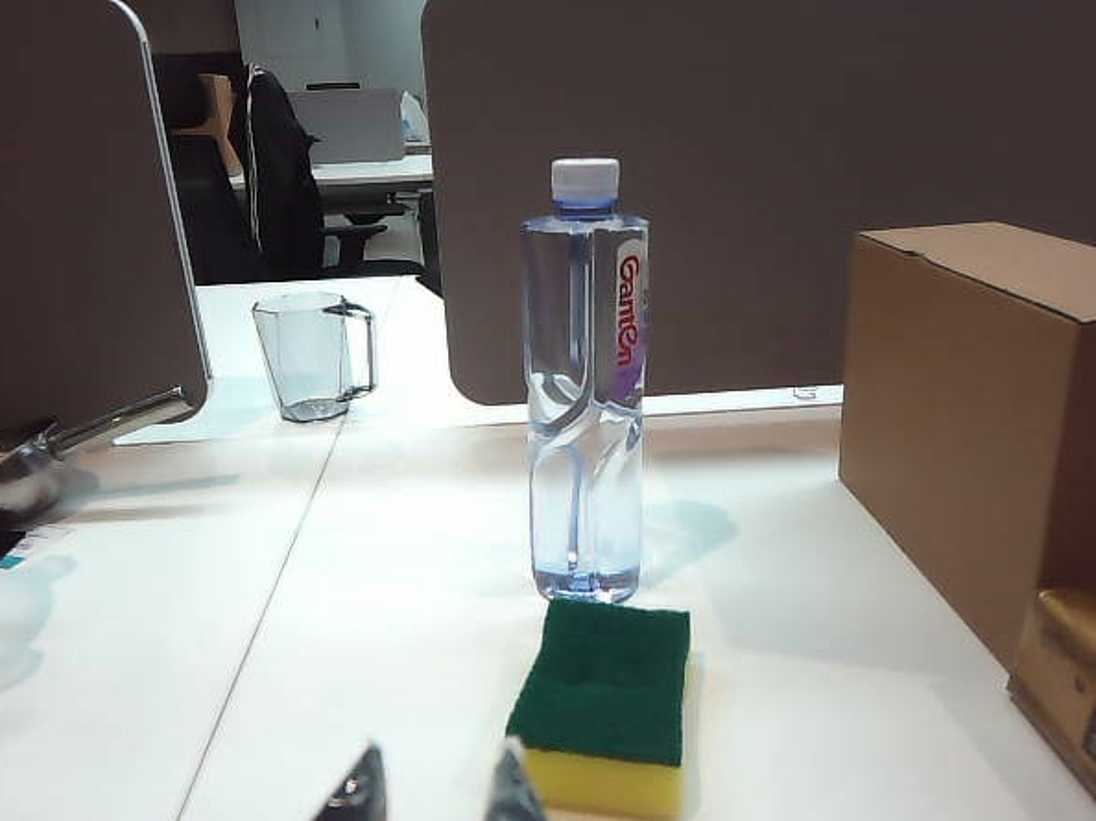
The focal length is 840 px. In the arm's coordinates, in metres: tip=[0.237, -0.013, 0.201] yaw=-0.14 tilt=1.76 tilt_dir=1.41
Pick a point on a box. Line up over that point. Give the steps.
Box: pixel (967, 425)
Spot straight below the gripper: below the image
Error right in the image ≈ 0.220 m
Error up in the image ≈ 0.321 m
Image right, in the arm's axes = (cos(yaw), sin(yaw)) = (cos(-0.14), sin(-0.14)) = (0.990, -0.140)
Image up, in the arm's axes = (-sin(yaw), cos(yaw)) = (0.140, 0.990)
Move = error right * image right + error up * image up = 0.220 * (0.990, -0.140) + 0.321 * (0.140, 0.990) = (0.263, 0.287) m
New position = tip + move = (0.237, -0.013) + (0.263, 0.287) = (0.500, 0.274) m
Distance to move = sqrt(0.263^2 + 0.287^2) = 0.389 m
Lined up already (within 0.02 m)? 0.389 >= 0.02, so no
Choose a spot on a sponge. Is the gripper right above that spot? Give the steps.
Sponge: pixel (607, 709)
Spot straight below the gripper: below the image
Error right in the image ≈ 0.031 m
Error up in the image ≈ 0.216 m
Image right, in the arm's axes = (cos(yaw), sin(yaw)) = (cos(-0.14), sin(-0.14)) = (0.990, -0.140)
Image up, in the arm's axes = (-sin(yaw), cos(yaw)) = (0.140, 0.990)
Move = error right * image right + error up * image up = 0.031 * (0.990, -0.140) + 0.216 * (0.140, 0.990) = (0.061, 0.209) m
New position = tip + move = (0.237, -0.013) + (0.061, 0.209) = (0.298, 0.196) m
Distance to move = sqrt(0.061^2 + 0.209^2) = 0.218 m
Lined up (within 0.02 m)? 0.218 >= 0.02, so no
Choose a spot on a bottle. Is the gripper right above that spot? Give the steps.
Bottle: pixel (583, 379)
Spot straight below the gripper: below the image
Error right in the image ≈ 0.034 m
Error up in the image ≈ 0.324 m
Image right, in the arm's axes = (cos(yaw), sin(yaw)) = (cos(-0.14), sin(-0.14)) = (0.990, -0.140)
Image up, in the arm's axes = (-sin(yaw), cos(yaw)) = (0.140, 0.990)
Move = error right * image right + error up * image up = 0.034 * (0.990, -0.140) + 0.324 * (0.140, 0.990) = (0.079, 0.316) m
New position = tip + move = (0.237, -0.013) + (0.079, 0.316) = (0.316, 0.303) m
Distance to move = sqrt(0.079^2 + 0.316^2) = 0.326 m
Lined up (within 0.02 m)? 0.326 >= 0.02, so no
